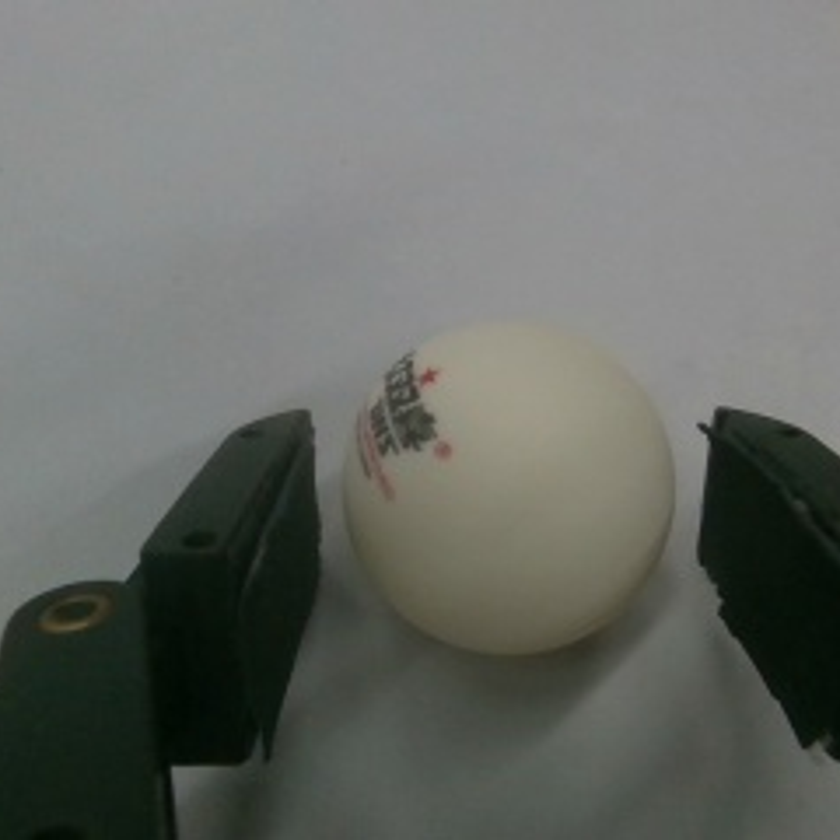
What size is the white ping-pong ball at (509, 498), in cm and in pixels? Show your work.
Physical size ≈ 3.8 cm
Opposite edges: (509, 323), (509, 656)
Apparent size = 656 - 323 = 333 px
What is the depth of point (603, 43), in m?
0.18
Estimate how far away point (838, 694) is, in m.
0.07
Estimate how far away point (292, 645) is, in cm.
8.6
